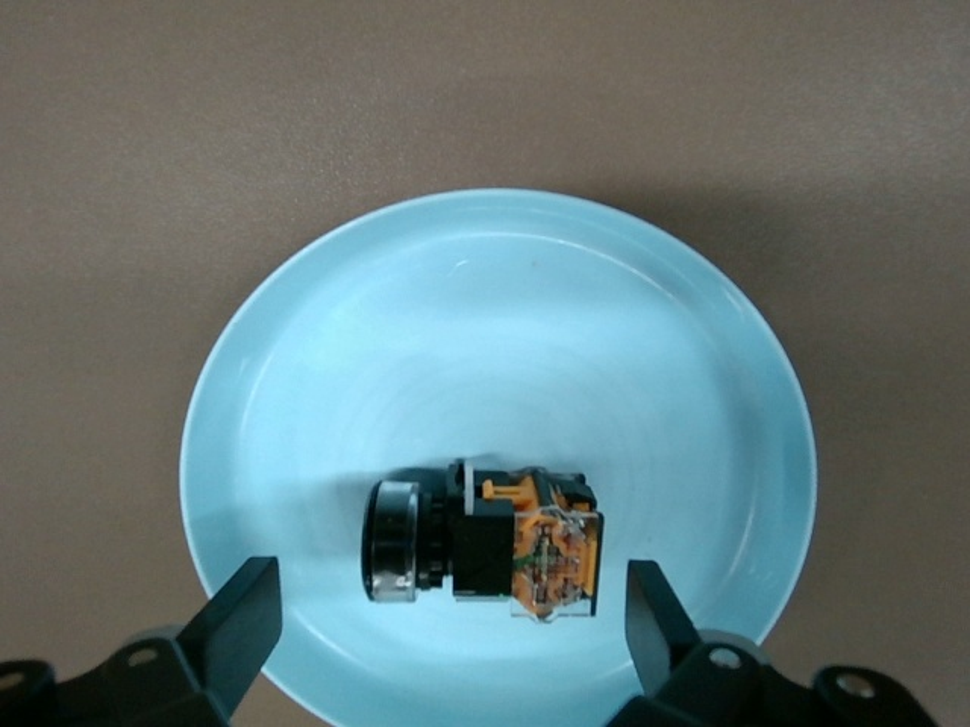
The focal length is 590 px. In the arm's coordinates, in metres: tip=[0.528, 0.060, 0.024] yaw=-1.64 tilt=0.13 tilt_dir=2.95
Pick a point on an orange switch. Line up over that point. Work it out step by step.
Orange switch: at (523, 544)
Going straight down, the gripper lands at: (453, 591)
Error right in the image ≈ 0.020 m
Error up in the image ≈ 0.013 m
Image right, in the arm's axes = (cos(yaw), sin(yaw)) = (cos(-1.64), sin(-1.64)) = (-0.069, -0.998)
Image up, in the arm's axes = (-sin(yaw), cos(yaw)) = (0.998, -0.069)
Move = error right × image right + error up × image up = 0.020 × (-0.069, -0.998) + 0.013 × (0.998, -0.069) = (0.012, -0.021) m
New position = tip + move = (0.528, 0.060) + (0.012, -0.021) = (0.540, 0.039) m
Length of the move = √(0.012² + (-0.021)²) = 0.024 m
Lined up already (within 0.02 m)? 0.024 ≥ 0.02, so no
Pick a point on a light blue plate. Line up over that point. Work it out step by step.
Light blue plate: at (500, 335)
Going straight down, the gripper lands at: (453, 591)
Error right in the image ≈ 0.014 m
Error up in the image ≈ 0.067 m
Image right, in the arm's axes = (cos(yaw), sin(yaw)) = (cos(-1.64), sin(-1.64)) = (-0.069, -0.998)
Image up, in the arm's axes = (-sin(yaw), cos(yaw)) = (0.998, -0.069)
Move = error right × image right + error up × image up = 0.014 × (-0.069, -0.998) + 0.067 × (0.998, -0.069) = (0.066, -0.019) m
New position = tip + move = (0.528, 0.060) + (0.066, -0.019) = (0.594, 0.041) m
Length of the move = √(0.066² + (-0.019)²) = 0.069 m
Lined up already (within 0.02 m)? 0.069 ≥ 0.02, so no
